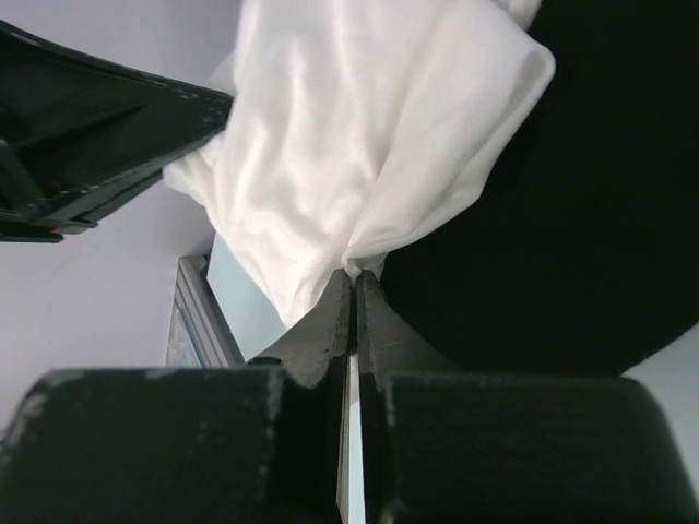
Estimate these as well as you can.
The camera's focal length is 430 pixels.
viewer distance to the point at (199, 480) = 0.033 m
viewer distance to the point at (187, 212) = 0.430 m
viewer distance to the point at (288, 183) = 0.186 m
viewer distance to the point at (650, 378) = 0.135 m
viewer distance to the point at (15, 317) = 0.402 m
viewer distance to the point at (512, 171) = 0.164 m
